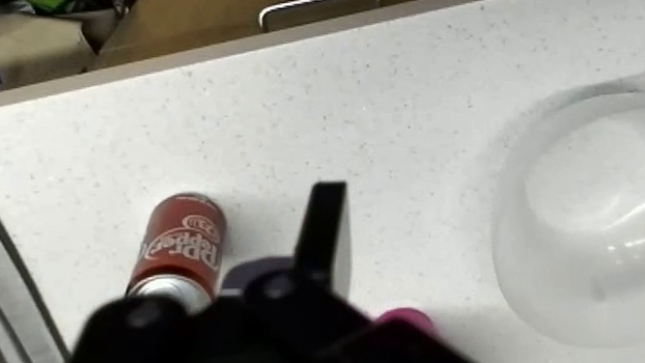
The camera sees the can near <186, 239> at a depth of 54.4 cm.
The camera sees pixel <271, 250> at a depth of 61.0 cm.
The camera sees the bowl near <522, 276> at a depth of 59.7 cm.
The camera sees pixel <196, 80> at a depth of 53.8 cm.
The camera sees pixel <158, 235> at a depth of 55.1 cm.
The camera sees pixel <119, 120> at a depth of 55.1 cm.
